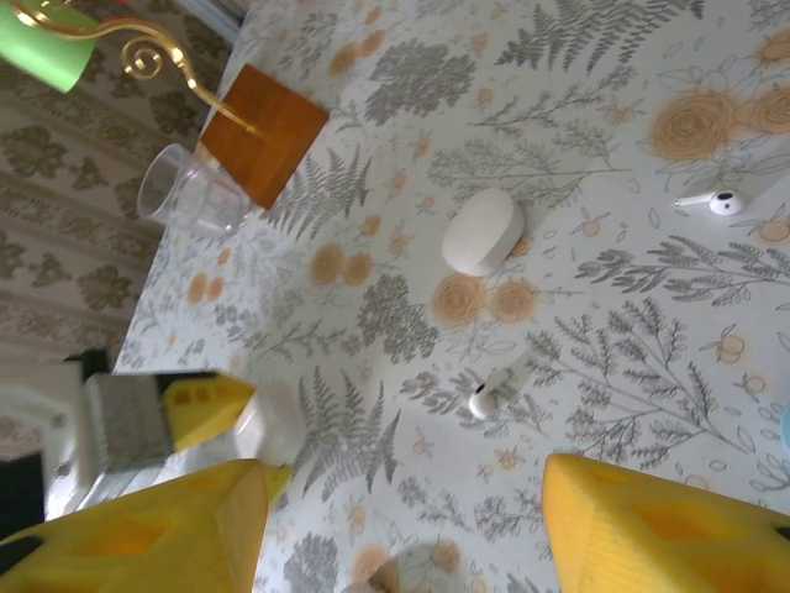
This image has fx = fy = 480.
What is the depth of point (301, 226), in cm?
47.5
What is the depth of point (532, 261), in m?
0.311
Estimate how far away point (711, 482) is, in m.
0.222
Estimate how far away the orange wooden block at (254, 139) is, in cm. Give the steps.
Actual size ≈ 11.7 cm
Edge pixels: (232, 176), (288, 88)
Size in pixels = √((288 − 232)² + (176 − 88)²) = 104 px
Distance = focal length × actual size ÷ size in pixels = 480 × 11.7 ÷ 104 = 54.0 cm
